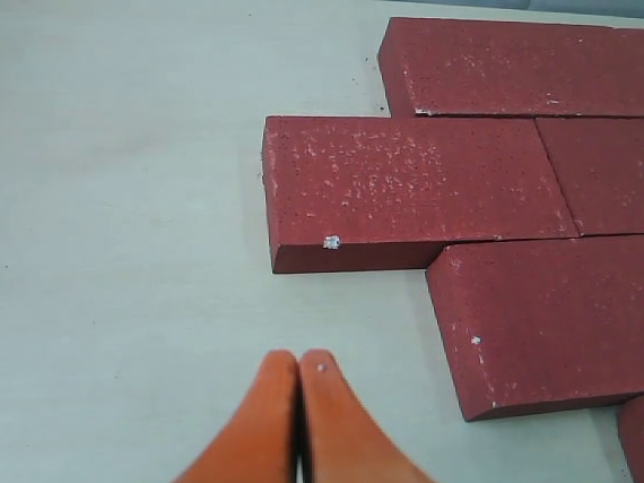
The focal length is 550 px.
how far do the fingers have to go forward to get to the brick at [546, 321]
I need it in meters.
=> 0.251
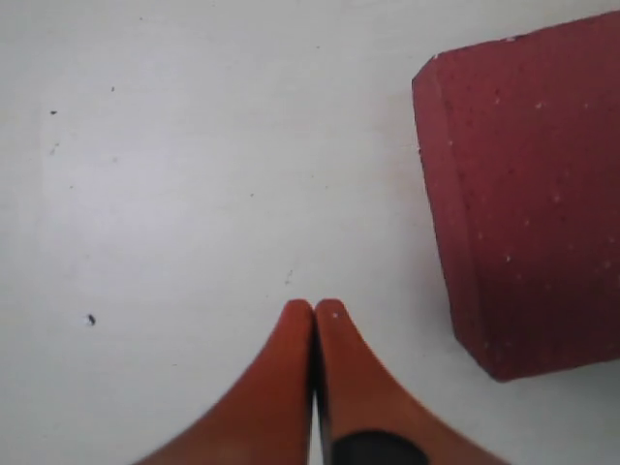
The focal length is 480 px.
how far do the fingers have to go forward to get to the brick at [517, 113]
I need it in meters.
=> 0.071
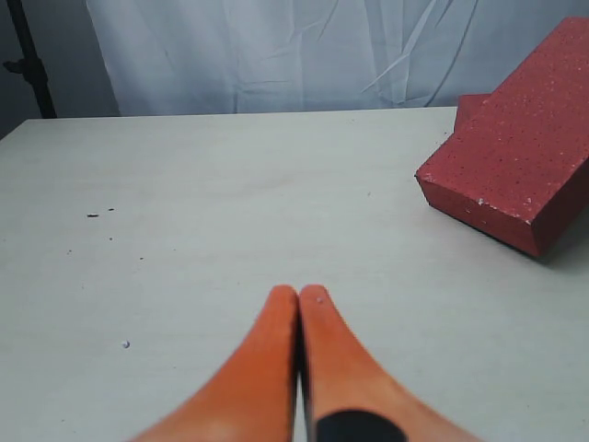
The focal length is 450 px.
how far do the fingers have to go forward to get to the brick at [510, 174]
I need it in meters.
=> 0.266
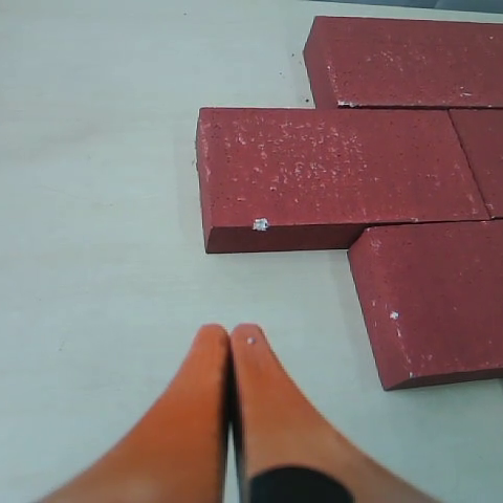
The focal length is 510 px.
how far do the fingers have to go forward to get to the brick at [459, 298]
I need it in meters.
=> 0.251
